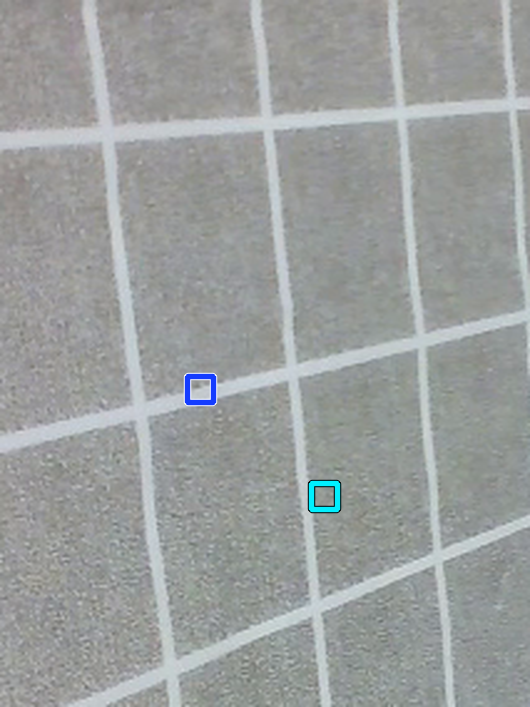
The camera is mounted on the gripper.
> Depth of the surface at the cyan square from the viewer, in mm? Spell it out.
Three hundred forty-seven millimetres.
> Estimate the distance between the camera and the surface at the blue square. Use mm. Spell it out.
Three hundred nineteen millimetres.
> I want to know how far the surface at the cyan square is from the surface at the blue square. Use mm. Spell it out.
Forty-seven millimetres.
